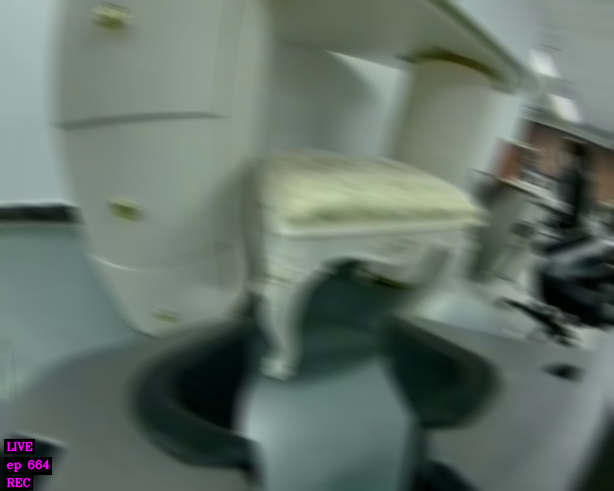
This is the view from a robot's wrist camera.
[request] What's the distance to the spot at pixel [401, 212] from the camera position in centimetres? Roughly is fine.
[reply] The camera is 22cm from the spot at pixel [401, 212].
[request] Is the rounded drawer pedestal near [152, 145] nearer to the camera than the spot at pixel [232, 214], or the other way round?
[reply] I'd say the rounded drawer pedestal near [152, 145].
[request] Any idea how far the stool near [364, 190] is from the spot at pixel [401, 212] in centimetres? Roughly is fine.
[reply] The distance is about 5cm.
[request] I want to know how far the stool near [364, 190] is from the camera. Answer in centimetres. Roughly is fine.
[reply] I'd say 21cm.
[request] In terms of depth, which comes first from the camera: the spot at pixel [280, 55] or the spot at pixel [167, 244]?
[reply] The spot at pixel [167, 244] is nearer the lens.
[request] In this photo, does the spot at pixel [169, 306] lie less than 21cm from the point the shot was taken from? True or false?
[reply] False.
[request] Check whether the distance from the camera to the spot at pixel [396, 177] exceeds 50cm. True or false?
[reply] False.
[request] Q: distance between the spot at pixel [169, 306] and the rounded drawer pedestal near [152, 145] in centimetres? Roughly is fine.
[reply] Looks like 29cm.
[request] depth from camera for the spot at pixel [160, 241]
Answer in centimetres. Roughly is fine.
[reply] 28cm, roughly.
